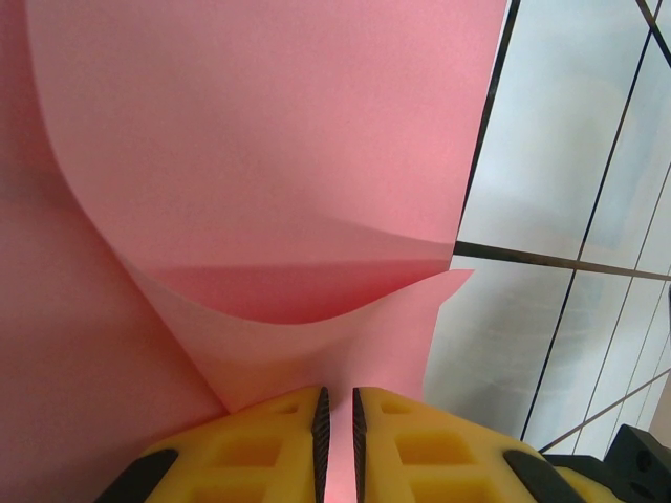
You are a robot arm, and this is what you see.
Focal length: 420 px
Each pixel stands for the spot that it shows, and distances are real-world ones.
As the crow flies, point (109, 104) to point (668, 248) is 36 cm.
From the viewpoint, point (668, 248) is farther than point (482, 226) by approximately 17 cm.
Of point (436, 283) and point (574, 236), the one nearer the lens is point (436, 283).
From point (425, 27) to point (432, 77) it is 1 cm.
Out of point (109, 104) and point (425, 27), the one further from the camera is point (425, 27).
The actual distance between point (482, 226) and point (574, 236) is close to 7 cm.
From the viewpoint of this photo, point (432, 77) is 9 cm away.
